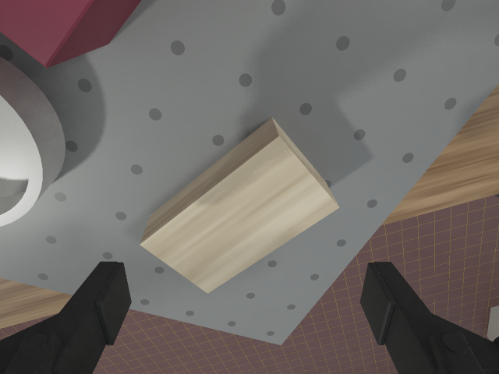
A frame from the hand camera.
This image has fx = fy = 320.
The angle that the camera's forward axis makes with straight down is 31°.
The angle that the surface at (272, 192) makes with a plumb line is 90°.
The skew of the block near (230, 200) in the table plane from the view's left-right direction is 40°.
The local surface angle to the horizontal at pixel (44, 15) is 0°.
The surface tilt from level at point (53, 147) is 87°.
